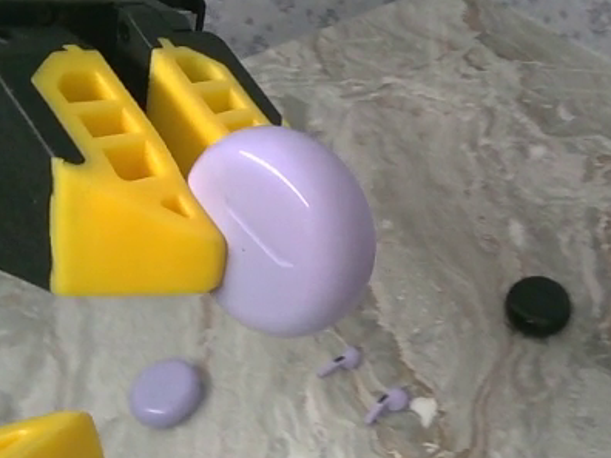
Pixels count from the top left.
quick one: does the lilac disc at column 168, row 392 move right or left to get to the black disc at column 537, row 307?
Right.

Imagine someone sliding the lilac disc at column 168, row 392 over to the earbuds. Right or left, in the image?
Right.

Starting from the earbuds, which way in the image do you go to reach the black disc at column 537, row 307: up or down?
Up.

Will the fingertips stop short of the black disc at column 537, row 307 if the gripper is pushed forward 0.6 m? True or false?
False.

